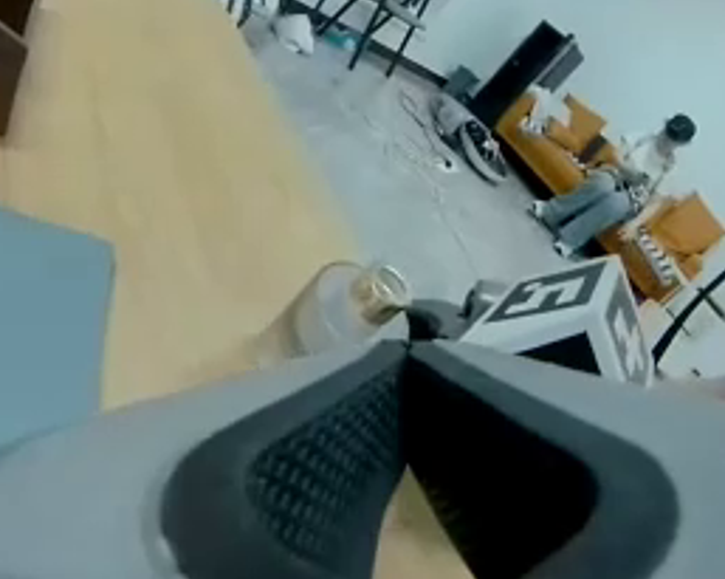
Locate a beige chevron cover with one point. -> There isn't a beige chevron cover in this view.
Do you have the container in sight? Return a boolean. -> true
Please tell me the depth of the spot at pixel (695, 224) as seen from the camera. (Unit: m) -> The spot at pixel (695, 224) appears at a camera distance of 2.60 meters.
